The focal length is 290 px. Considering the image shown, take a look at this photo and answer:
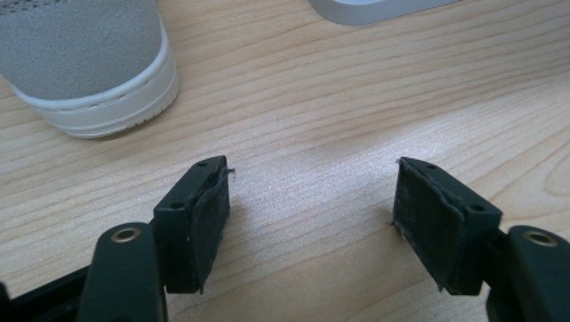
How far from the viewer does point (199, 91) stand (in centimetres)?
13.6

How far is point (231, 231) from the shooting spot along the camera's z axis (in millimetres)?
103

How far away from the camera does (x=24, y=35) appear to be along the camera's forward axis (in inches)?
3.30

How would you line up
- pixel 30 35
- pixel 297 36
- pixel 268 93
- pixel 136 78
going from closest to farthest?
pixel 30 35 → pixel 136 78 → pixel 268 93 → pixel 297 36

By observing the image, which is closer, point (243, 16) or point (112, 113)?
point (112, 113)

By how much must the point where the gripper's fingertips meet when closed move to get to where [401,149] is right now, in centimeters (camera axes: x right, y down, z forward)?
(3.8, -1.1, 0.8)

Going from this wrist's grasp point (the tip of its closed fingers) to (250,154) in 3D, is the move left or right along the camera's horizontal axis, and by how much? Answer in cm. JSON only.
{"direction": "left", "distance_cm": 2.4}

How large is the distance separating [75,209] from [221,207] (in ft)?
0.204

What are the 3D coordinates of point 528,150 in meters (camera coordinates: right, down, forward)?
(0.102, -0.004, 0.120)

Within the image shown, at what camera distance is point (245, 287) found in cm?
9.3

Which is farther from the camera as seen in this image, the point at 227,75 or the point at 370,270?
the point at 227,75

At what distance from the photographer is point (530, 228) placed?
0.061 meters

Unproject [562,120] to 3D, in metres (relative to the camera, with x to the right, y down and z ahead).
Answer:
(0.124, -0.018, 0.128)

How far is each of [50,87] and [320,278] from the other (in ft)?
0.361

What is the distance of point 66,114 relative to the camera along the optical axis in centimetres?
10.5

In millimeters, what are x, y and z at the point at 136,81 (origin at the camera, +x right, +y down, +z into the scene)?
(-54, -29, 107)

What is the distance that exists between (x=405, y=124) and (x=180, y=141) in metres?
0.097

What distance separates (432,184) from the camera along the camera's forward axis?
7.4cm

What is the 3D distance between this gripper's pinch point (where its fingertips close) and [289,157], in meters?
0.013

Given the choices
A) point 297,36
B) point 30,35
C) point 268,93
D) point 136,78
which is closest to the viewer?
point 30,35

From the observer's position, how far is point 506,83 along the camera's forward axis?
14.0 cm

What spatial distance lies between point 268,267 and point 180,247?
0.134ft

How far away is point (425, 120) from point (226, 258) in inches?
3.98

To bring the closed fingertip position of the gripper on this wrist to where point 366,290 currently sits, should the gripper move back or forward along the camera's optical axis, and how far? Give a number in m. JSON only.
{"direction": "back", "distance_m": 0.019}

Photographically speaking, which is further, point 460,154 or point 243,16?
point 243,16

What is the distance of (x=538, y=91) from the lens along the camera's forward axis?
0.449 ft

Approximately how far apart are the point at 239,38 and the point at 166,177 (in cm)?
8.7
